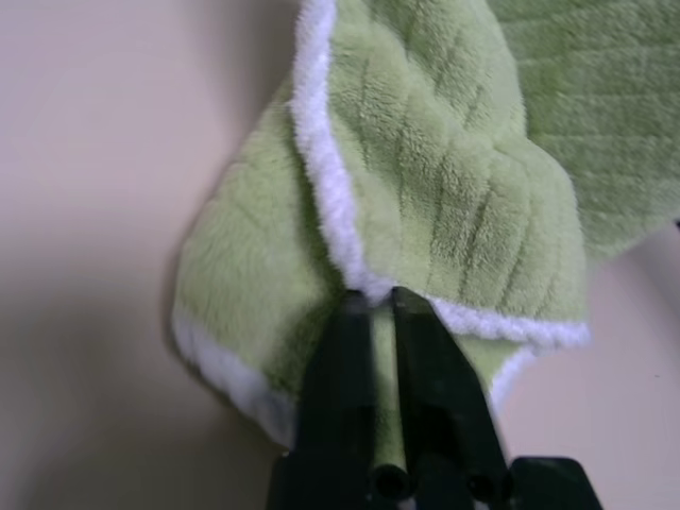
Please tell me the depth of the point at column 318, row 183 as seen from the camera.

4in.

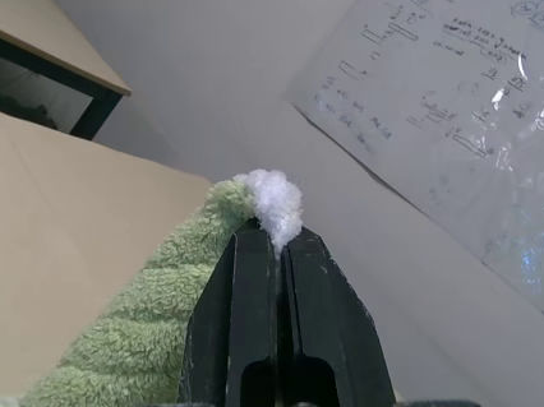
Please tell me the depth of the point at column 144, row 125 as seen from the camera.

79in.

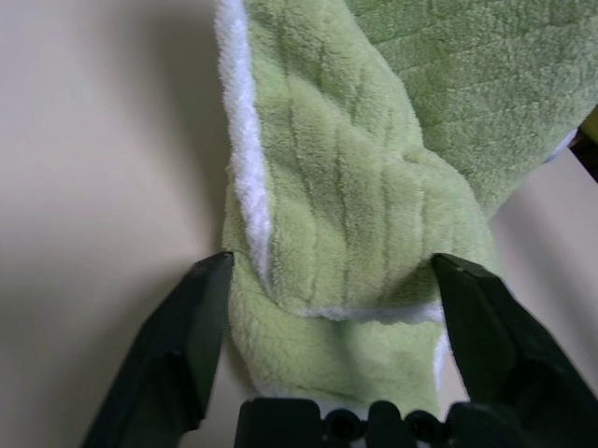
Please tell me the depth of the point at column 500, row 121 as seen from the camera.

6in.

